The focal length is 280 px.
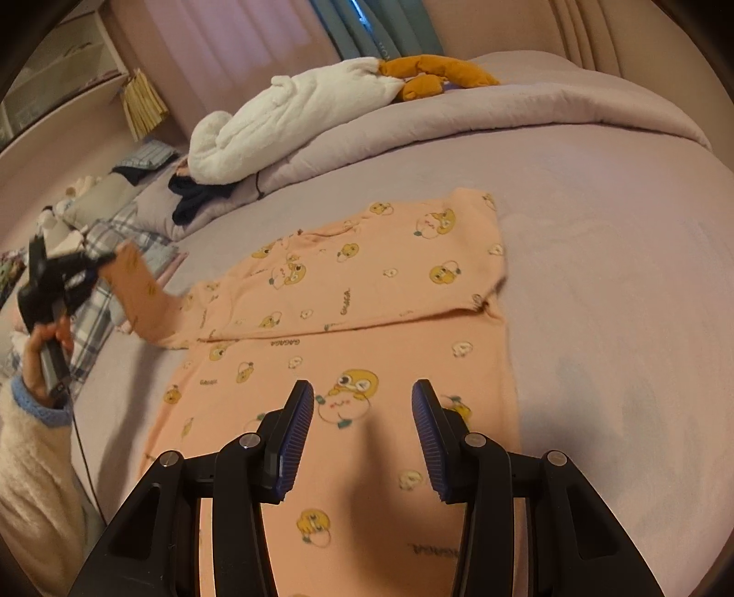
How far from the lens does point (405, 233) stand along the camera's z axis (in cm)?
27.4

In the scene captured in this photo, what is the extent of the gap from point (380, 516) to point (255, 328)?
0.687 feet

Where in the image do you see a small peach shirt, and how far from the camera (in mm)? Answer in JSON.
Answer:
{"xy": [367, 294], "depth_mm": 235}

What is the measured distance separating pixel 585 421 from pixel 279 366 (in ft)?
0.71

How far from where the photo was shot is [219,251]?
0.50 metres

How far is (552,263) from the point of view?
17.7 cm

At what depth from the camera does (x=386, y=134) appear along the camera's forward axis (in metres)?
0.45

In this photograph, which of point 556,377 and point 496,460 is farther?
point 556,377

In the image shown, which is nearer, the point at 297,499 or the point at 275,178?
the point at 297,499

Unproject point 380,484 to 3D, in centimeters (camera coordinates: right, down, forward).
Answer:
(0.7, 8.9, 13.0)

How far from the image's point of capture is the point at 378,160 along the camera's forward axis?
46.6cm

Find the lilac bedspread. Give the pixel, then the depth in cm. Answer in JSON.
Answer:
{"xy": [597, 257], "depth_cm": 16.0}

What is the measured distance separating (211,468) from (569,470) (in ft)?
0.34

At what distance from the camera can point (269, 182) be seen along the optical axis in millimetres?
594

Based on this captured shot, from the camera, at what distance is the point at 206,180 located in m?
0.56

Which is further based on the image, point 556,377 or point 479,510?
point 556,377

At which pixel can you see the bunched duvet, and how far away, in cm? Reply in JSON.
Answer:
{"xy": [505, 110], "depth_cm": 35.4}

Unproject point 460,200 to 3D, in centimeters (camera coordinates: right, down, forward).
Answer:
(9.8, -11.9, 26.6)

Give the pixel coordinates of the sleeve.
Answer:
[138, 299]

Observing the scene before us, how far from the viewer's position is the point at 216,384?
0.767 ft

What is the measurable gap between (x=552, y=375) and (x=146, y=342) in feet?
1.86
